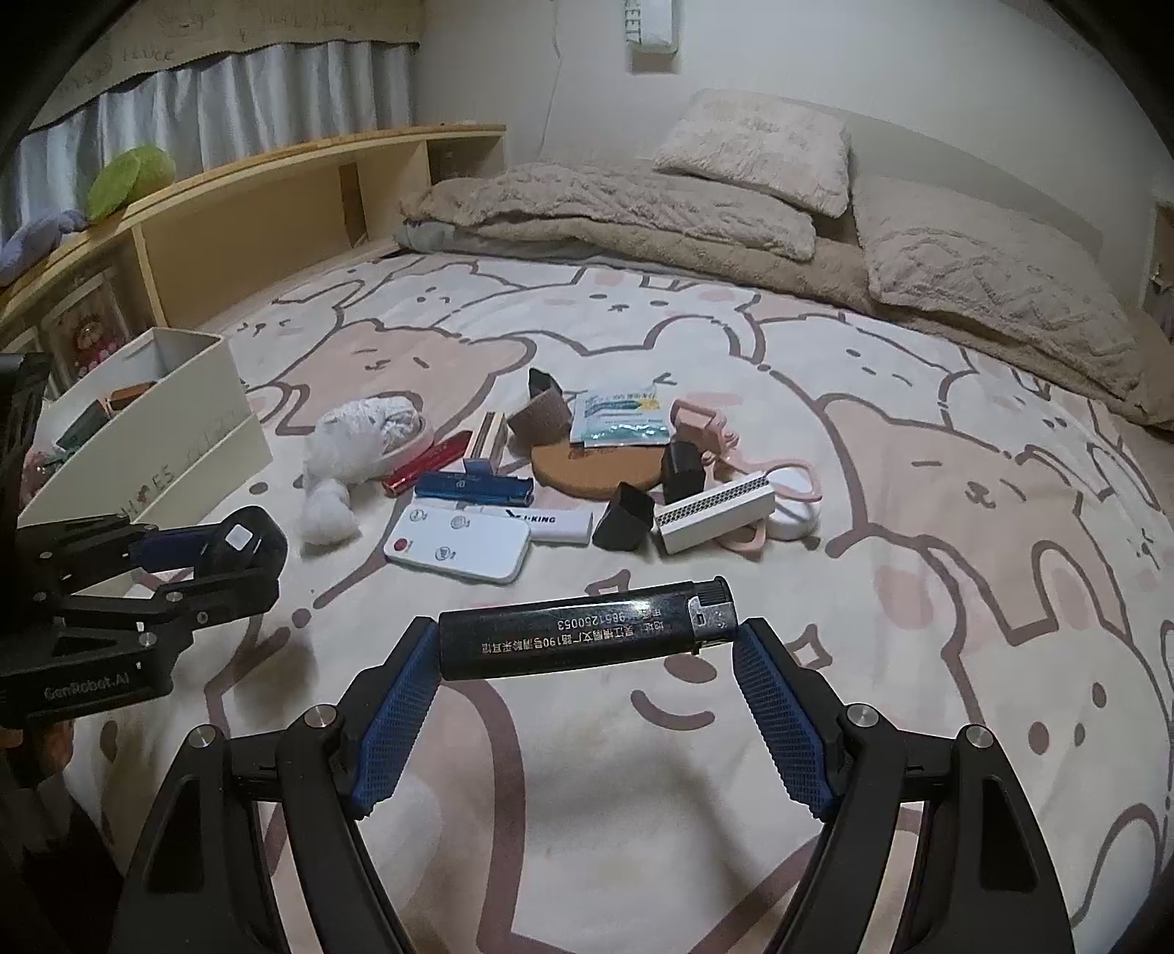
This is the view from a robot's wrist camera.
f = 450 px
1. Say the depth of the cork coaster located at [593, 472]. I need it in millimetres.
285 millimetres.
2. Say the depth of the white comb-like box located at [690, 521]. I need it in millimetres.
230 millimetres.
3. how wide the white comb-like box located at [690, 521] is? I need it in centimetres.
2.4 centimetres.
